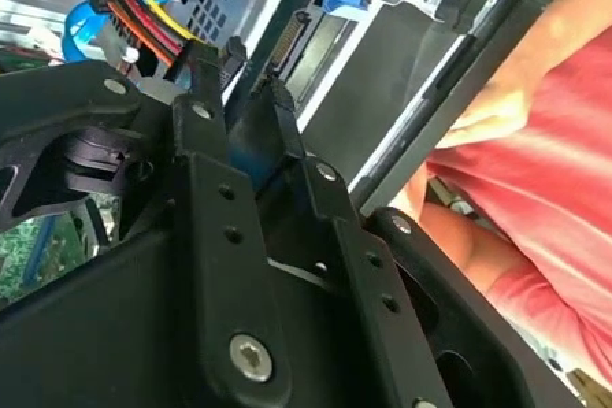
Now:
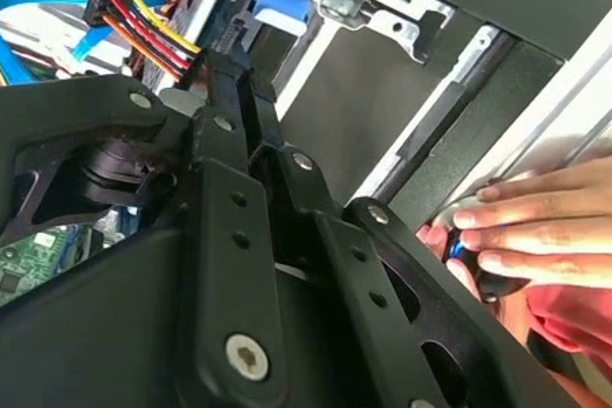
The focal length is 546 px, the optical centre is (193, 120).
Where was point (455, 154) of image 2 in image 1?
[466, 89]
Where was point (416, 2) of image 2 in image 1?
out of view
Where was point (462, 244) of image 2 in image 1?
hidden
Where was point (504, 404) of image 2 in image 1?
on the gripper
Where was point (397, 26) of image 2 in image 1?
out of view
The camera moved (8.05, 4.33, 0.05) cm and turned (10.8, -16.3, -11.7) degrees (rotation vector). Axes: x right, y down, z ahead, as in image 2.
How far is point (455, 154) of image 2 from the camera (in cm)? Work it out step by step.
In image 1: (466, 89)
Lens distortion: small
With the camera's turn undone = (466, 89) rotated by (-10.8, 16.3, 11.7) degrees = (696, 286)
Parallax in x = 696 − 455 = 241 px
Pixels from centre = 696 − 193 = 503 px
Depth = (focal length × move right − pixels from centre × move ahead) ÷ parallax = (546 × 8.05 − 503 × 0.05) ÷ 241 = (4395.3 − 25.15) ÷ 241 = 4370.15 ÷ 241 = 18.1 cm
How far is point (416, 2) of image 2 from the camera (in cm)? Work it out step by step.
In image 1: out of view, so can't triangulate
Estimated depth ≈ 15.7 cm
